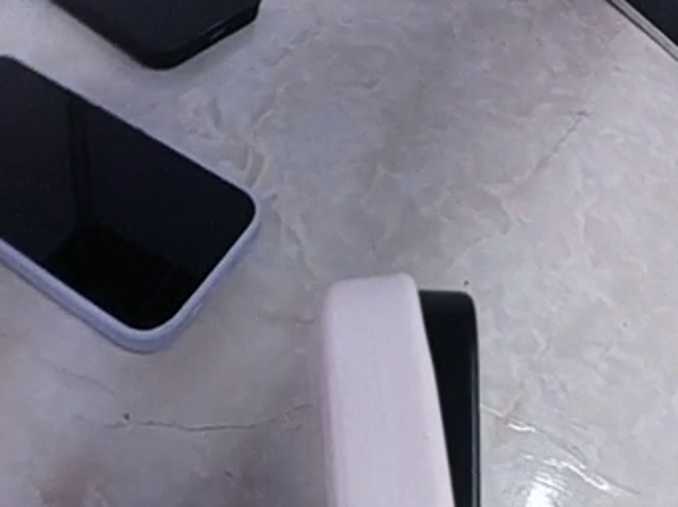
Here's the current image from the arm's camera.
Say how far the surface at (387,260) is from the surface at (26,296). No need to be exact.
13 centimeters
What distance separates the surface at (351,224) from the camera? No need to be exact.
27 centimeters
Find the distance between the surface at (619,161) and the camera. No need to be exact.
33 centimeters
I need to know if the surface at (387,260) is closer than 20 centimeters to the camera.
No
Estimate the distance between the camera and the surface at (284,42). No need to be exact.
33 centimeters
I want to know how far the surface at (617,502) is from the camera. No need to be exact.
22 centimeters
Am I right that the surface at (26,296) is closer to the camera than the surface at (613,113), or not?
Yes
